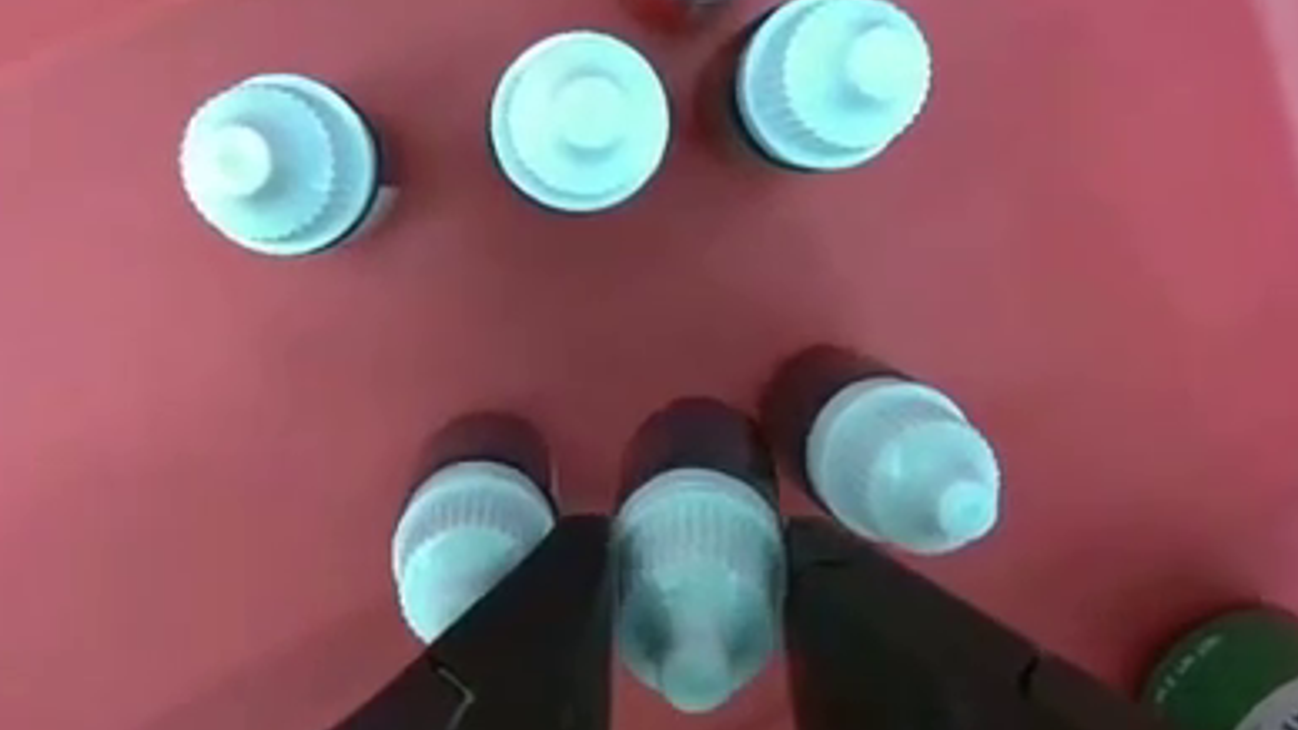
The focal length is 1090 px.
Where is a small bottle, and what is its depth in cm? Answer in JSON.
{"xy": [279, 145], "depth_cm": 9.7}
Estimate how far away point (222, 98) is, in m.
0.099
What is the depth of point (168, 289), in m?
0.141
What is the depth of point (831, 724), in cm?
9.3
